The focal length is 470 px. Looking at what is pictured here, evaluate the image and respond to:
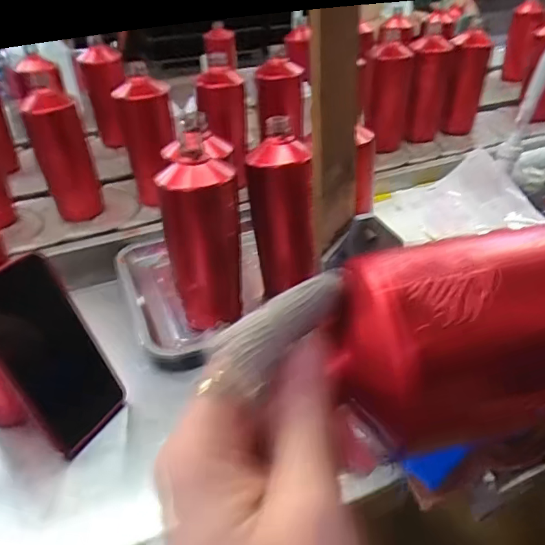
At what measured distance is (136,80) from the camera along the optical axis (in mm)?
685

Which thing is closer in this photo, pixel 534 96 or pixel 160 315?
pixel 160 315

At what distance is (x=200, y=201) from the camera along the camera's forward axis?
0.456 meters

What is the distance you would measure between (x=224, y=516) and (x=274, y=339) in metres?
0.058

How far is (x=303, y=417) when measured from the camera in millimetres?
162

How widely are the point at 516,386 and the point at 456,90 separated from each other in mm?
967

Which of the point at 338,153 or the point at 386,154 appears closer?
the point at 338,153

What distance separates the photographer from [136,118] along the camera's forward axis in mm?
664

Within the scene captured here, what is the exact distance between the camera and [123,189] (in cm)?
82.1

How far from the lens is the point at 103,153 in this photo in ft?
3.228

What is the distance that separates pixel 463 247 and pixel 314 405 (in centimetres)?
9.3

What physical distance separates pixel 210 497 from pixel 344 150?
1.683ft

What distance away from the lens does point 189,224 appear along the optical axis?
1.544ft

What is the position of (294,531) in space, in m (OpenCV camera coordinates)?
(0.006, 0.073, 0.133)

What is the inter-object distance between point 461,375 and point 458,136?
0.992 metres

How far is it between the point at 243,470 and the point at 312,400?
0.110 ft

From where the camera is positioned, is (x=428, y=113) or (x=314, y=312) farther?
(x=428, y=113)

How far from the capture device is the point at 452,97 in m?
0.987

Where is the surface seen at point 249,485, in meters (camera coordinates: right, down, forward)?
(-0.007, 0.066, 0.146)

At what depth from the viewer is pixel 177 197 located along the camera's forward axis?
44.9 centimetres

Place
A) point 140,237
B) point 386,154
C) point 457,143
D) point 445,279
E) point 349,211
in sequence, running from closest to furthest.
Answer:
point 445,279 → point 349,211 → point 140,237 → point 386,154 → point 457,143

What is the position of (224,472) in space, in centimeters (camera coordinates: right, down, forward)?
(-1.5, 6.2, 14.6)

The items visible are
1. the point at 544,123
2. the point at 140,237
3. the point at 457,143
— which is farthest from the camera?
the point at 544,123
